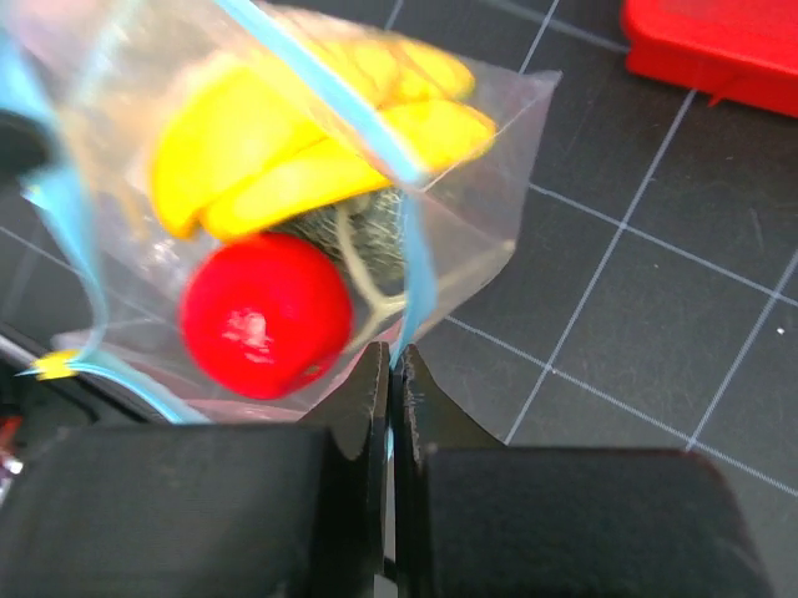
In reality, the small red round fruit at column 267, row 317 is 0.071 m wide.
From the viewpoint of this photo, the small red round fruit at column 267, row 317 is 0.200 m away.
